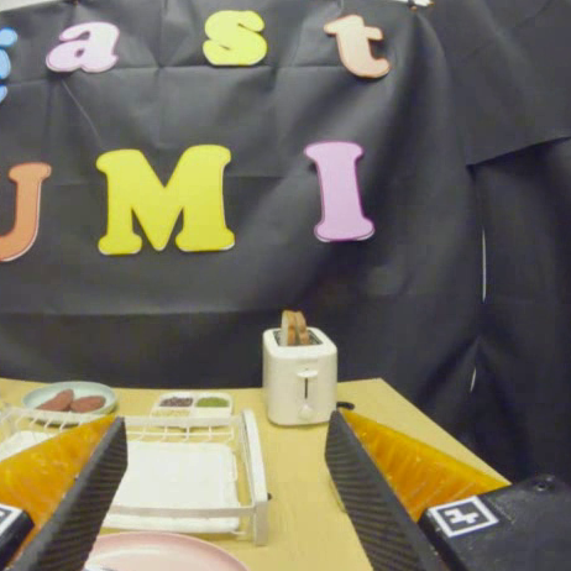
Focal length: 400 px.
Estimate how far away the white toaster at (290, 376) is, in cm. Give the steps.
True span ≈ 13.1 cm
Edges: (263, 377), (336, 375)
Span in pixels = √((336 − 263)² + (377 − 375)²) = 73 px
Distance = focal length × true span / span in pixels = 400 × 13.1 / 73 = 71.8 cm
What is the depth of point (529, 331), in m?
0.768
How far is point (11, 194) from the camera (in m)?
0.948
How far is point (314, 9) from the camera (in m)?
1.007
